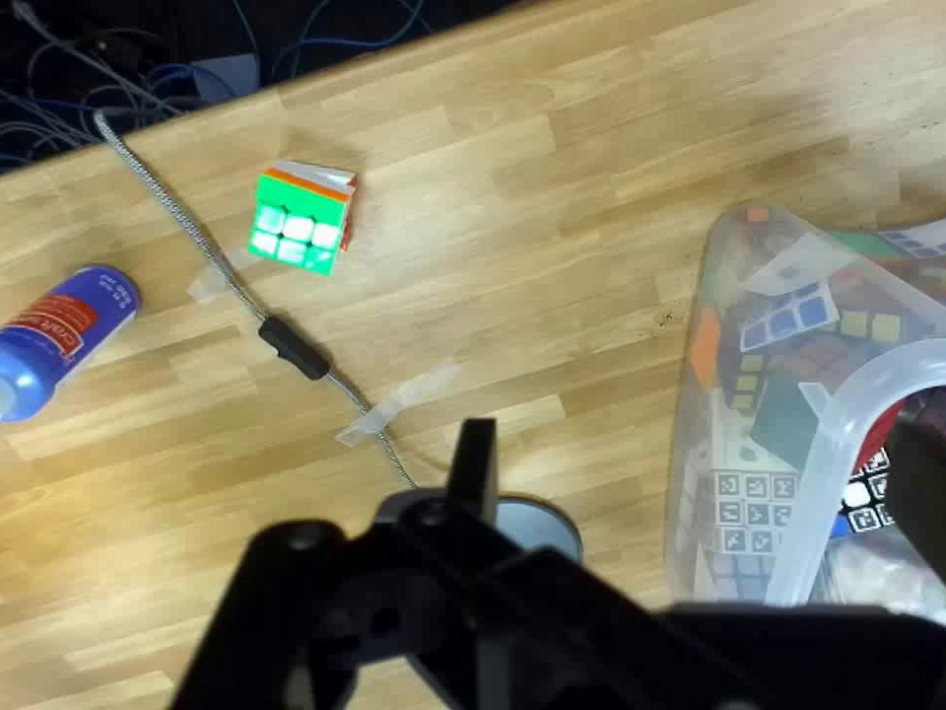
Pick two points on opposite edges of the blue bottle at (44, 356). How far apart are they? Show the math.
Physical size ≈ 5.1 cm
Opposite edges: (15, 318), (63, 380)
Size in pixels = √((63 − 15)² + (380 − 318)²) = 78 px
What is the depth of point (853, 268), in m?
0.422
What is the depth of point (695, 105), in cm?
51.5
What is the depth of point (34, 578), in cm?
67.5
